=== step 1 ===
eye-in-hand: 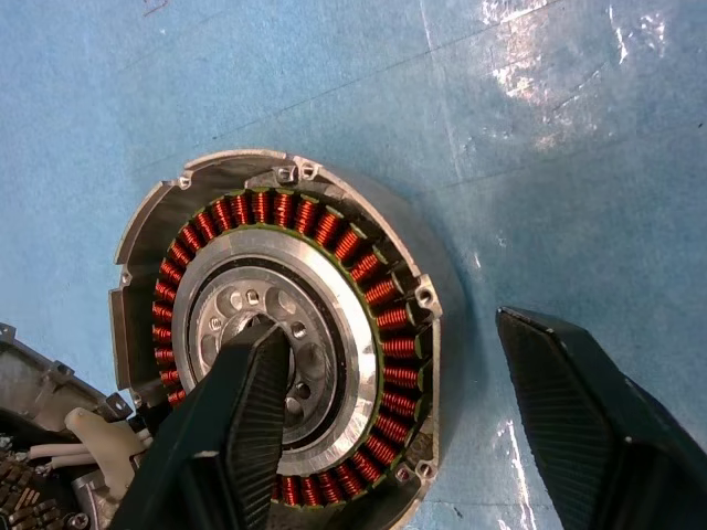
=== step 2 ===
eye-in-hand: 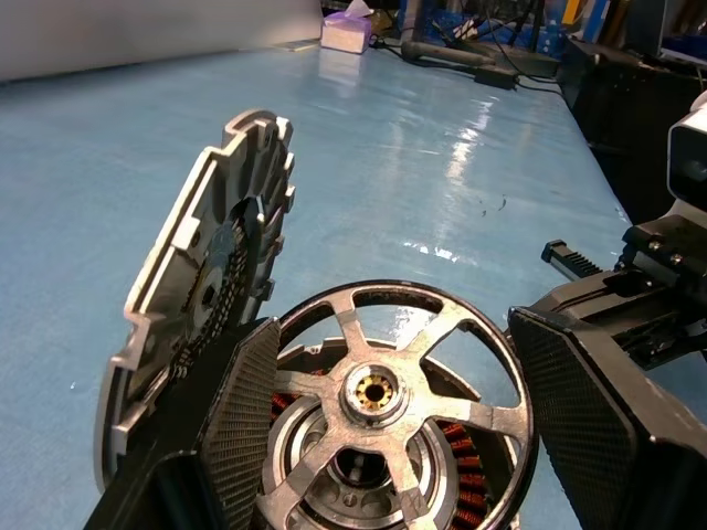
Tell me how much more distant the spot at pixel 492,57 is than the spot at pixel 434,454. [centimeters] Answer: 70.0 cm
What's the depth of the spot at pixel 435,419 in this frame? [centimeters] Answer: 10.0 cm
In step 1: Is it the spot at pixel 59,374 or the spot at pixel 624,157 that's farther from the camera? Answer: the spot at pixel 59,374
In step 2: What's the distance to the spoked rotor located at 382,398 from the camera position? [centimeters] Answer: 9.9 cm
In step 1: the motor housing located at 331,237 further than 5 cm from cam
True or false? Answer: true
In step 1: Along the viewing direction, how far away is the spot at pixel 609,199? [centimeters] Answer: 9.3 cm
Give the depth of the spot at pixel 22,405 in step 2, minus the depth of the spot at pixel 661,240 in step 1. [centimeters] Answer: 7.0 cm
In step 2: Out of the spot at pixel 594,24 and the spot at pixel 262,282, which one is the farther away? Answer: the spot at pixel 594,24
